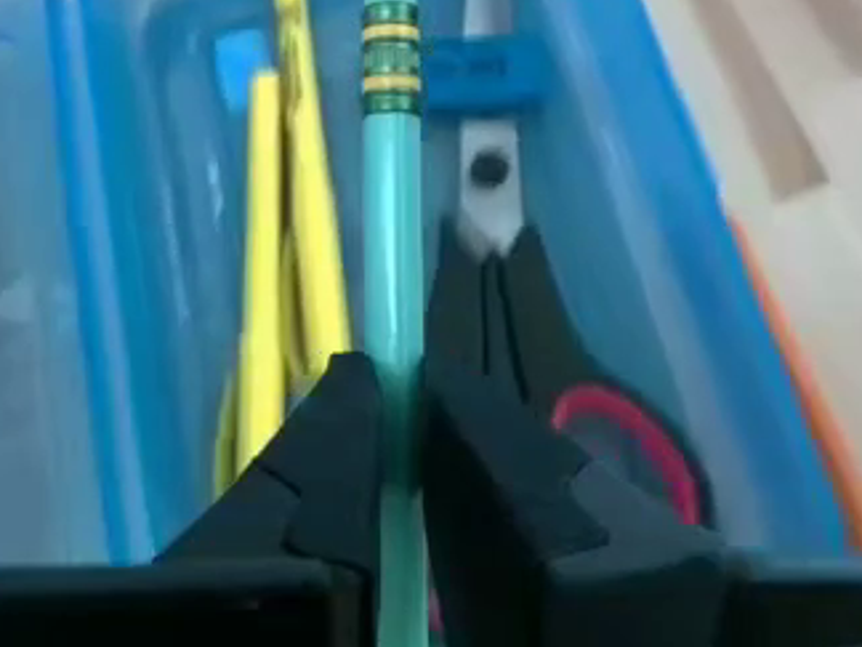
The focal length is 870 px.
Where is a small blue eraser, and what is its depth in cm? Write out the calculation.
Location: (482, 73)
Opposite edges: (486, 38), (486, 113)
Size in the image = 113 - 38 = 75 px
True size ≈ 2.2 cm
Distance from the camera = focal length · true size / size in the image = 870 · 2.2 / 75 = 25.5 cm
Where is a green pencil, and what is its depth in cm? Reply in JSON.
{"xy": [387, 105], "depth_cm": 10.6}
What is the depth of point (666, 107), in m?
0.233
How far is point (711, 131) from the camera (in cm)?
23.8
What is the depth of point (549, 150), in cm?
23.9
